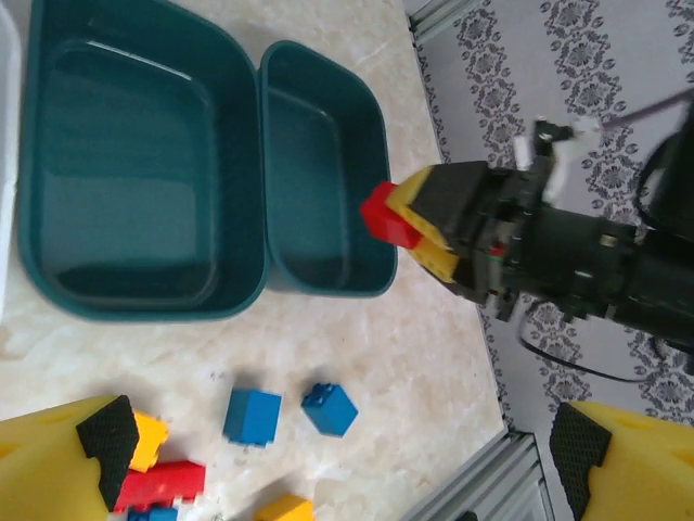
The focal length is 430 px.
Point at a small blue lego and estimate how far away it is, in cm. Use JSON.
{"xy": [329, 407], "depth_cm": 39.6}
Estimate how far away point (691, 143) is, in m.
0.20
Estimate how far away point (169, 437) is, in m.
0.33
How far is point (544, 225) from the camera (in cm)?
24.9
